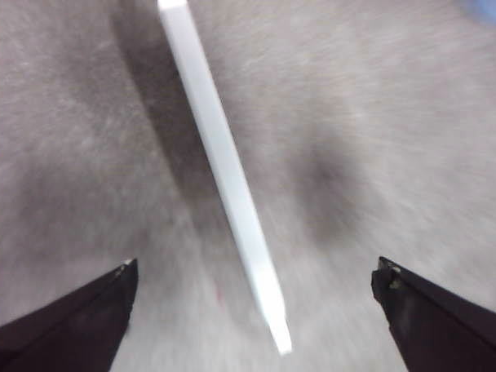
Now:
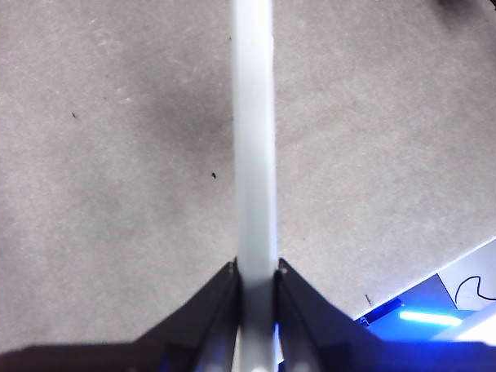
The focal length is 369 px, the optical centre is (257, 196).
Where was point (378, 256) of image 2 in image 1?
out of view
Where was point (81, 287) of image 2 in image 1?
out of view
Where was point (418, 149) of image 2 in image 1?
[469, 286]
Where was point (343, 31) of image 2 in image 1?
[371, 78]
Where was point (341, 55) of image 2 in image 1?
[364, 118]
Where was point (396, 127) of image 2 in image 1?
[438, 247]
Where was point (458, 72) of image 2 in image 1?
out of view
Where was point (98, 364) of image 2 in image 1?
on the gripper
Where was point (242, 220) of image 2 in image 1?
moved
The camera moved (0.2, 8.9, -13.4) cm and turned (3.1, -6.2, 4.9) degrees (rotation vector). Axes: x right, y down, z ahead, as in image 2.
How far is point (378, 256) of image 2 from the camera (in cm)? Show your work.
In image 1: out of view, so can't triangulate
Depth ≈ 30.2 cm
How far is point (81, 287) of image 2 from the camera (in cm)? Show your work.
In image 1: out of view, so can't triangulate
Depth ≈ 28.5 cm
